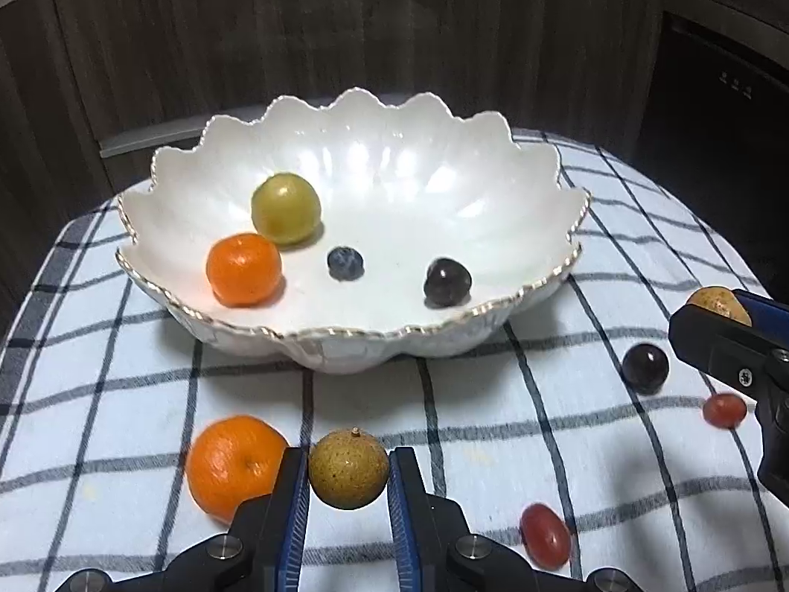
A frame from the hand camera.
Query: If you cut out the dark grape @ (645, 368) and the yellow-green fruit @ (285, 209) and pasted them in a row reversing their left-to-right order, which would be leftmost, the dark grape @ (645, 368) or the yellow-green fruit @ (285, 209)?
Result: the dark grape
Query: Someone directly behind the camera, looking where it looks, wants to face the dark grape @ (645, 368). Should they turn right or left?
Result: right
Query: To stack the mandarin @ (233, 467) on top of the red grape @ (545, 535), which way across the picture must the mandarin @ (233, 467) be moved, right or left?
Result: right
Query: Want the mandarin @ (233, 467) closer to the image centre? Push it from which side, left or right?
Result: left
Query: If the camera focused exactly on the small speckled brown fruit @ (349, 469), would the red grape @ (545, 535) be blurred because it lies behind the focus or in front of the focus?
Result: behind the focus
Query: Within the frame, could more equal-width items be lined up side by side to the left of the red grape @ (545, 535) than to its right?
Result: yes
